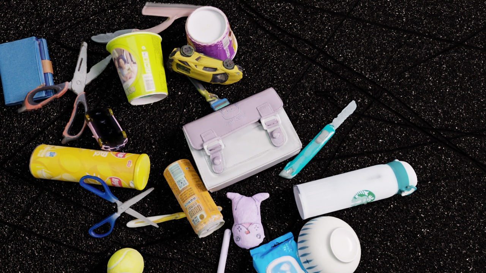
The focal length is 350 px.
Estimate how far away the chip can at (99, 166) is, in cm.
68.6
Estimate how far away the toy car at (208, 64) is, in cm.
70.6
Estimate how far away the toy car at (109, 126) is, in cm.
70.4
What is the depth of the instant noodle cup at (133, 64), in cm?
71.0
